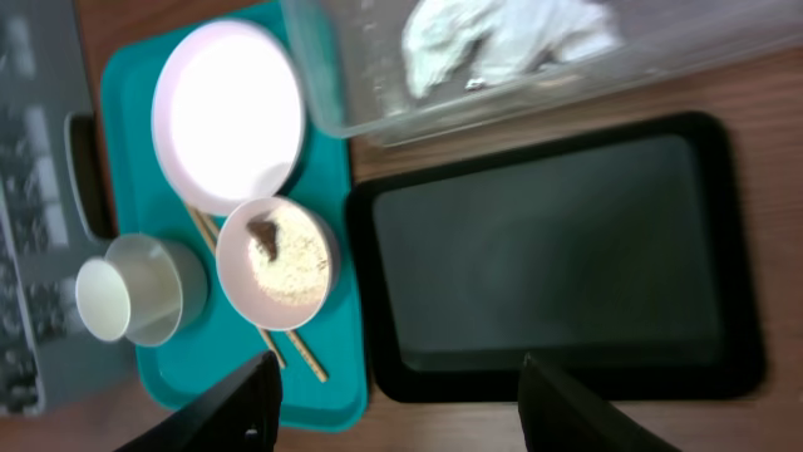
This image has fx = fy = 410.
Query: If the gripper is at the image centre, which way, right or left, must it move in the image to get away from the chopstick at <205, 225>?
Result: Right.
Query: Nudging the small bowl at <274, 315> so it sits further from the image's vertical centre line means moving it which way, left or right?
Result: Left.
Query: Suppose a fan blew on the small bowl at <274, 315> from the side that faces the centre of the picture. Which way would it get pushed, left or right?
Result: Left.
